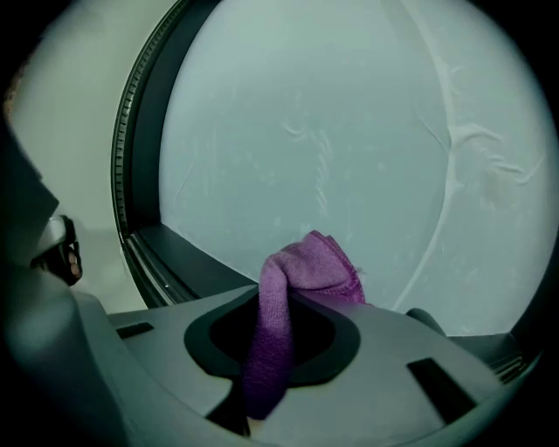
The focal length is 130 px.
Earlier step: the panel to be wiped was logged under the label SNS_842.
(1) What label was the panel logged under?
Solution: The panel was logged under the label SNS_842.
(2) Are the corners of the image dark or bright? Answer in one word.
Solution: Dark
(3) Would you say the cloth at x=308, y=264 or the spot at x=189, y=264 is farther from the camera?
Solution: the spot at x=189, y=264
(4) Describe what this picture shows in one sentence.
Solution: A wrist-camera view shows a gripper with a purple cloth in front of a large pale, smudged surface with a dark frame along its left side.
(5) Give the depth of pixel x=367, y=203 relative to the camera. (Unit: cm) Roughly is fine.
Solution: 8 cm
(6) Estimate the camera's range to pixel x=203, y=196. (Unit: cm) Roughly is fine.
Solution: 15 cm
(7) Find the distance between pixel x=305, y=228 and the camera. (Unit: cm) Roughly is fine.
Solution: 10 cm
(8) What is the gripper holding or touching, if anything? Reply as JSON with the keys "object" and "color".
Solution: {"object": "cloth", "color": "purple"}
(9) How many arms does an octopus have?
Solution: An octopus has eight arms.
